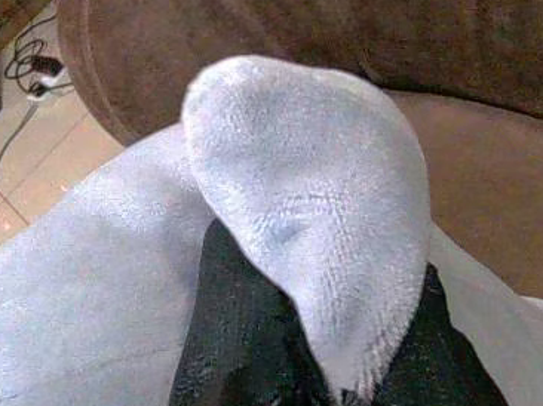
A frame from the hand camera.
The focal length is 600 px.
Camera-to-spot at [531, 225] range in mm? Answer in JSON.
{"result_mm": 497}
Out of the spot at [9, 300] and the spot at [135, 62], which one is the farther away? Answer in JSON.
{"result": "spot at [135, 62]"}
For this photo, is the spot at [178, 311] or the spot at [132, 45] closer to the camera? Answer in JSON.
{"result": "spot at [178, 311]"}
Between the spot at [531, 225] and the spot at [135, 62], how far is it in mm? Answer in JSON.
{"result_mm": 412}
Please tell me the depth of the spot at [408, 74] as seen from the camera. Use mm. Answer in JSON.
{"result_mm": 621}
